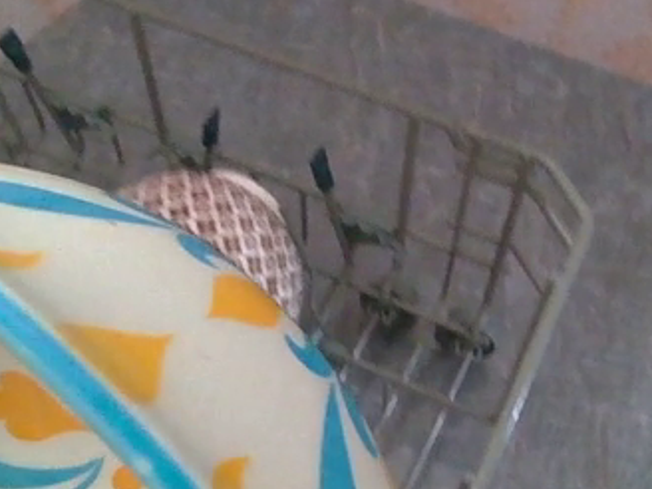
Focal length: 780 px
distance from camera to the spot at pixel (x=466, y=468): 15.9 in
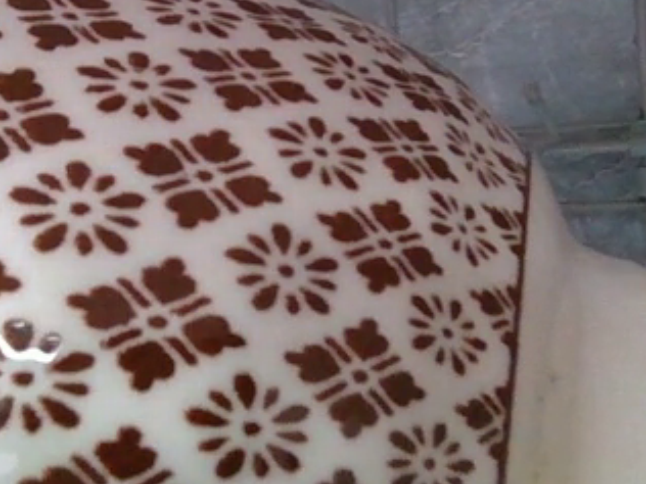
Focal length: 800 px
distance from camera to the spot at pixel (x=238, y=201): 2.4 in
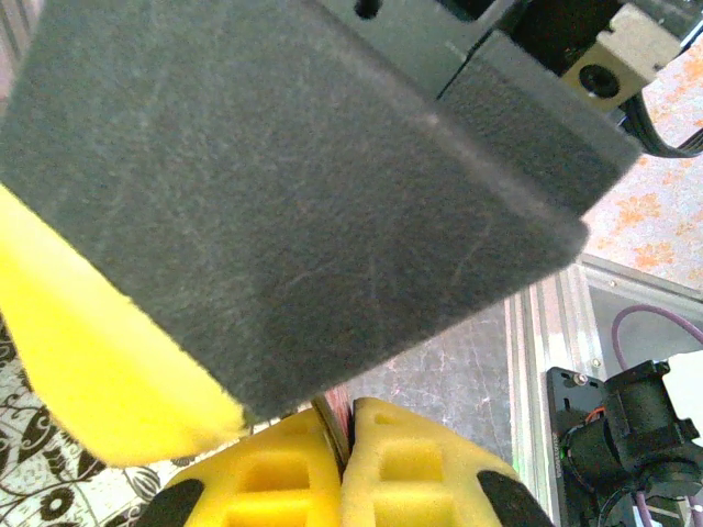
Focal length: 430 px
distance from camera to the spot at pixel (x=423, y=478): 2.8 in
